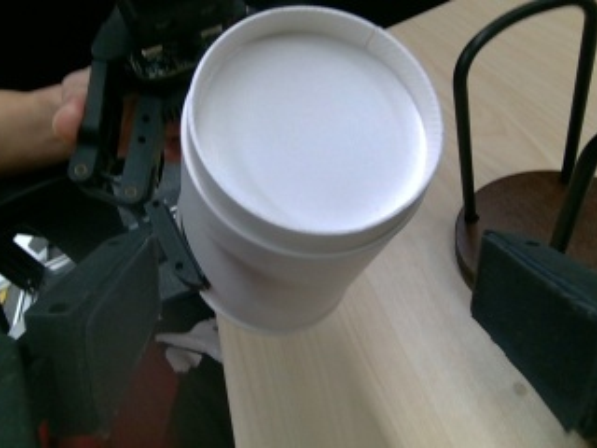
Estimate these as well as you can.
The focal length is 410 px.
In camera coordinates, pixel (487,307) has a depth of 93 millimeters.
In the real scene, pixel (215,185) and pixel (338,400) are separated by 183 millimeters, point to point.
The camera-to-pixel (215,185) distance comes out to 84 millimeters.
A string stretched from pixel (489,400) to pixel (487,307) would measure 144 millimeters.
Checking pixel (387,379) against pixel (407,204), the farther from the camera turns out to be pixel (387,379).
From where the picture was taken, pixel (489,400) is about 207 millimeters away.
